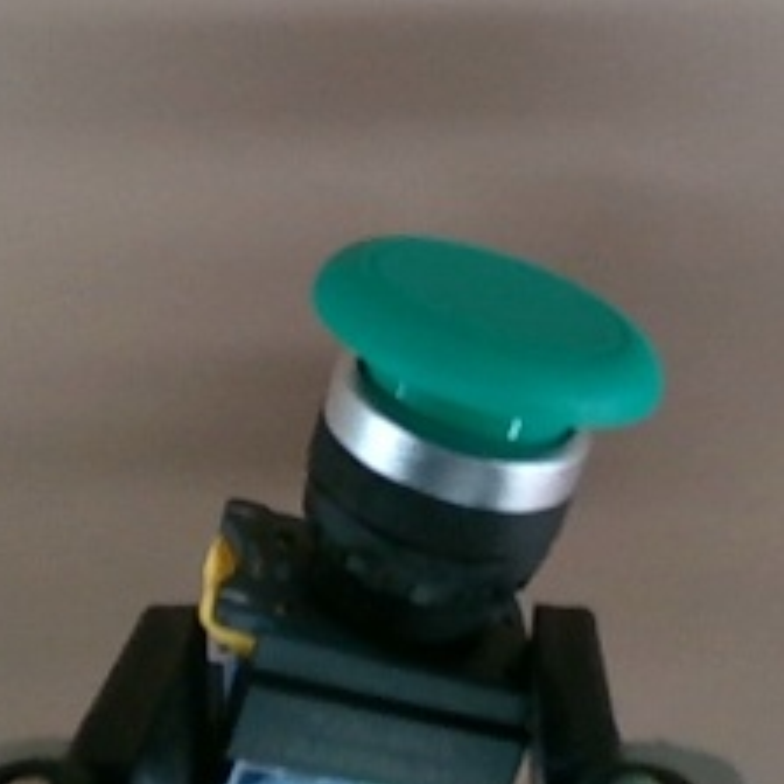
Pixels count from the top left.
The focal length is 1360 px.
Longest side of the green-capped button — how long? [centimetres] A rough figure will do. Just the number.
4
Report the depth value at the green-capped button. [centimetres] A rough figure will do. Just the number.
14
